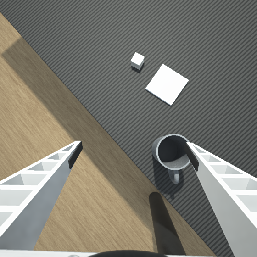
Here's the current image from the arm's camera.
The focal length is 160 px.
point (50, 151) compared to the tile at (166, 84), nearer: The tile at (166, 84)
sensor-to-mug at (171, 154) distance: 41.2 cm
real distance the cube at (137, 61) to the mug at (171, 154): 25.6 cm
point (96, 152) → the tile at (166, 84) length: 85.3 cm
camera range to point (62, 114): 120.1 cm
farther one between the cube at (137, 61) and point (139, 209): Point (139, 209)
